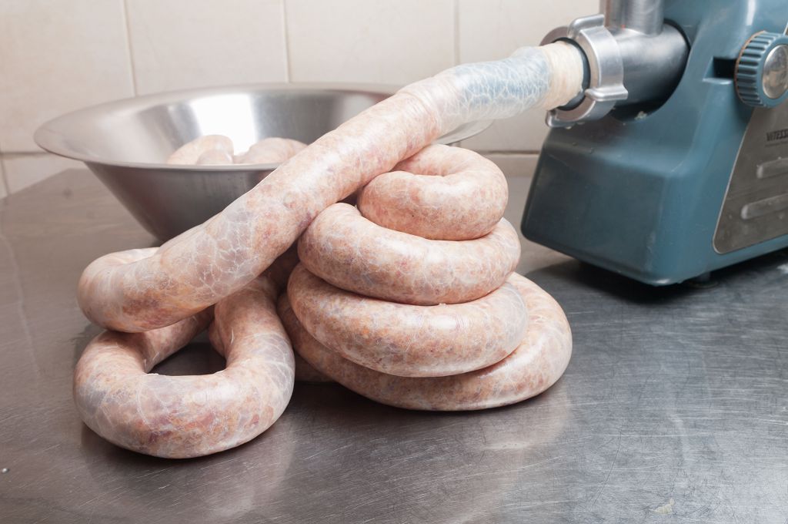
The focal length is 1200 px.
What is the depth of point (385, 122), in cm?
71.6
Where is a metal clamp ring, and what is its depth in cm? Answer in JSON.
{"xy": [597, 68], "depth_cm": 78.5}
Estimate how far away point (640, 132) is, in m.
0.81
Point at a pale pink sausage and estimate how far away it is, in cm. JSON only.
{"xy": [318, 189], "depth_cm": 69.0}
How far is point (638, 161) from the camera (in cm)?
80.2
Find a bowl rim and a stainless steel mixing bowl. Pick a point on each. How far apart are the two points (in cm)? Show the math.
Bowl rim: pixel (178, 95), depth ≈ 98.5 cm
Stainless steel mixing bowl: pixel (188, 119), depth ≈ 97.6 cm
Difference in the image plane ≈ 2.3 cm
Depth difference = 98.5 - 97.6 = 0.9 cm
Total distance = √(difference in the image plane² + depth difference²) = √(2.3² + 0.9²) = 2.5 cm
